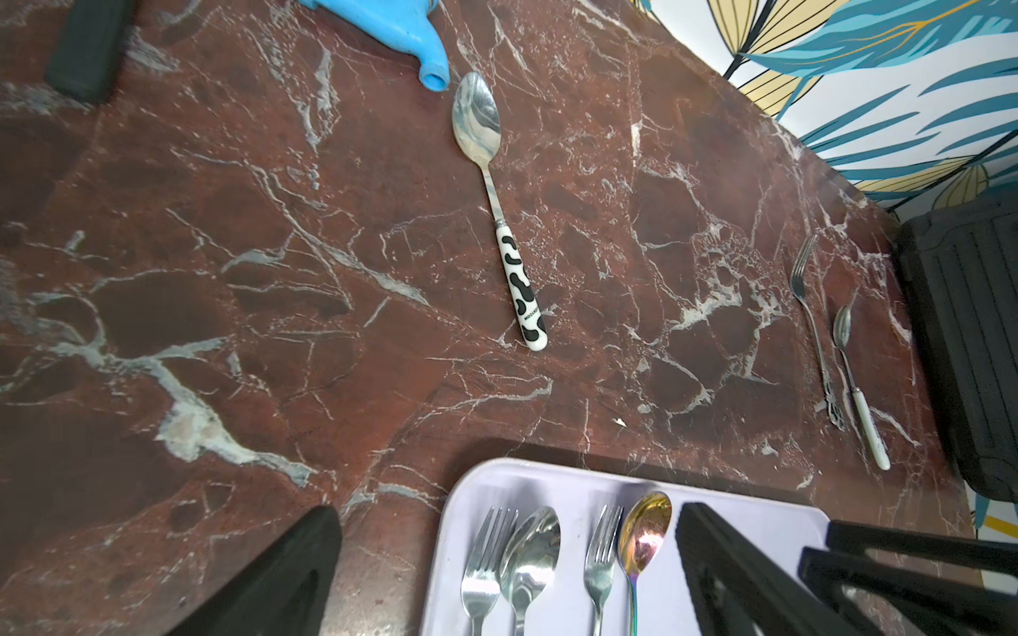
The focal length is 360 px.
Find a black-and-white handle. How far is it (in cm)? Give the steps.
Pixel: (525, 299)
Edges: (500, 224), (539, 350)
Size in the image = sqrt((539 - 500)^2 + (350 - 224)^2) = 132 px
True size: about 8.5 cm
Distance from the camera = focal length * true size / size in the image = 360 * 8.5 / 132 = 23.2 cm
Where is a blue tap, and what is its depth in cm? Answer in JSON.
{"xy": [394, 20], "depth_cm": 22.4}
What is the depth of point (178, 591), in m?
0.149
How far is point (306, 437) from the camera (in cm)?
17.9
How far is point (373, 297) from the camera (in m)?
0.206
